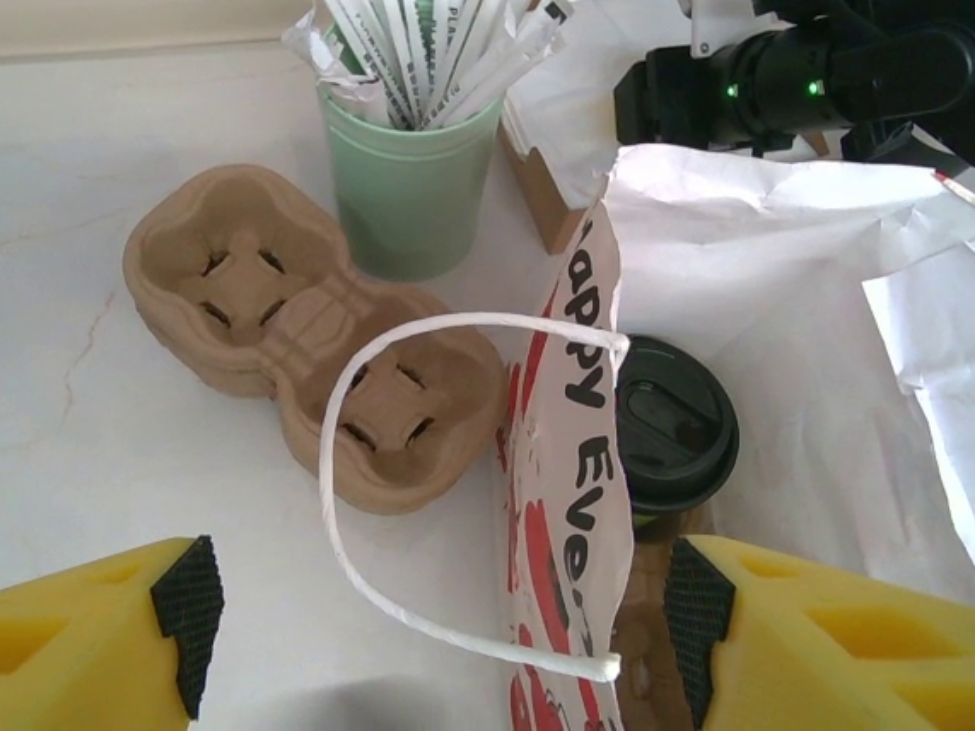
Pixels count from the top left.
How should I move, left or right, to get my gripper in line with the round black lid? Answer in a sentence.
Relative to my fingers, the round black lid is on my right.
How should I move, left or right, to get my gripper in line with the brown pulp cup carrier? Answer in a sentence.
Relative to my fingers, the brown pulp cup carrier is on my left.
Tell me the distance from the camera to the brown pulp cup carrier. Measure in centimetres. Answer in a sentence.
From where the picture was taken, the brown pulp cup carrier is about 34.7 cm away.
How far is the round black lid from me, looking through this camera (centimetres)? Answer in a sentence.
Judging by eye, the round black lid is 31.1 cm from the camera.
